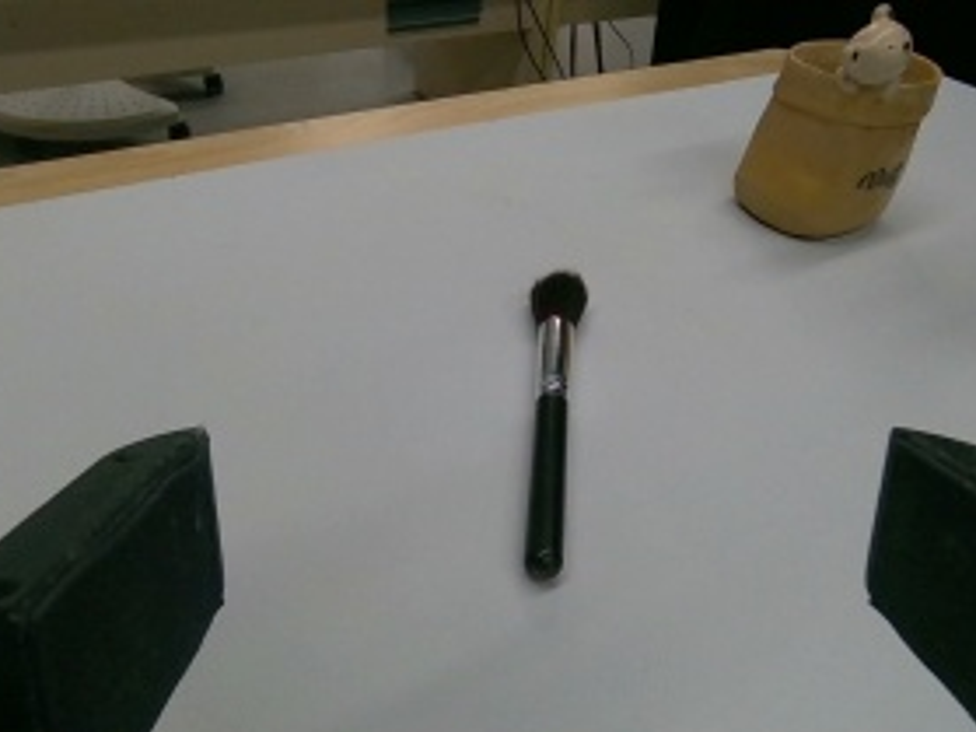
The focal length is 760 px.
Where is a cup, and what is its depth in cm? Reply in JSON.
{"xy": [823, 166], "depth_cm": 36.5}
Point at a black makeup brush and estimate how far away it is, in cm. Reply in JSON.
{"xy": [561, 295], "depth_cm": 31.1}
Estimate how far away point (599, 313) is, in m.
0.329
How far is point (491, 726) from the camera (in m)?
0.190
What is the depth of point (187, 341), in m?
0.299
